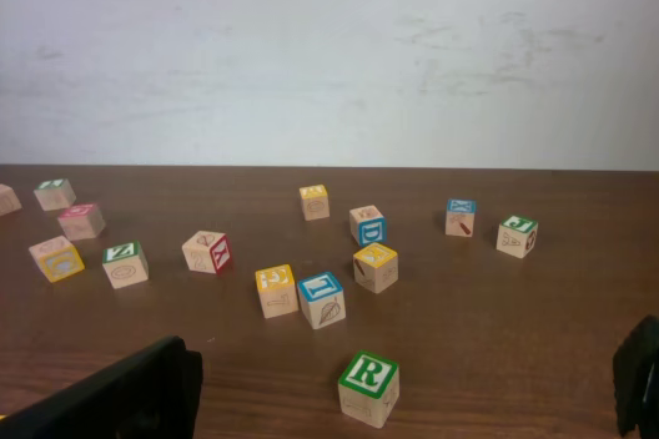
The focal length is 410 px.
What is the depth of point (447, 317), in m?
0.343
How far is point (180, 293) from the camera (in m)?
0.378
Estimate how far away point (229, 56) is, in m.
0.571
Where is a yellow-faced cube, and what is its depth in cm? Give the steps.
Position in the image: (55, 253)
Endpoints: (48, 241), (65, 276)
Size in the image = √((65 − 48)² + (276 − 241)²) = 39 px
Actual size ≈ 3.8 cm
Depth = focal length × actual size / size in the image = 410 × 3.8 / 39 = 39.9 cm
